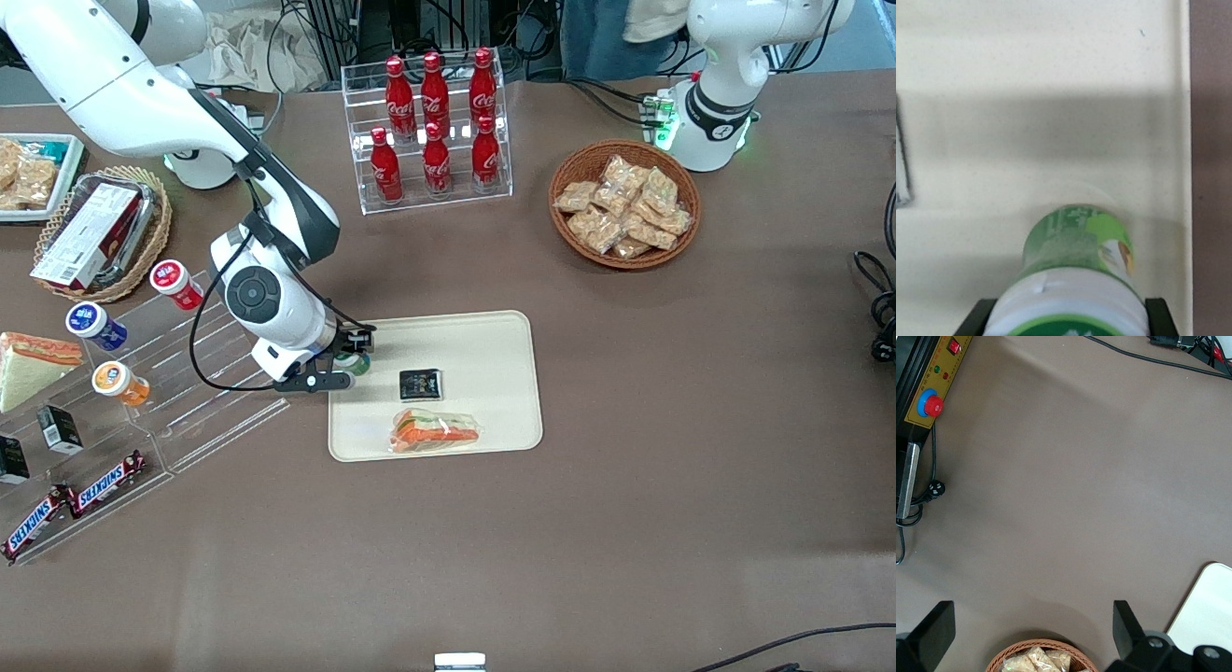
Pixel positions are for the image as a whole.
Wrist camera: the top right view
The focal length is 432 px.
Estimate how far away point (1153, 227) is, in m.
0.202
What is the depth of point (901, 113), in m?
0.200
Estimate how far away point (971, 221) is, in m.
0.212
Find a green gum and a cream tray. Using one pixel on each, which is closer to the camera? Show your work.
Green gum: at (1071, 327), depth ≈ 11.8 cm
Cream tray: at (1042, 32), depth ≈ 18.4 cm
Compare the depths: 11.8 < 18.4
Closer: green gum
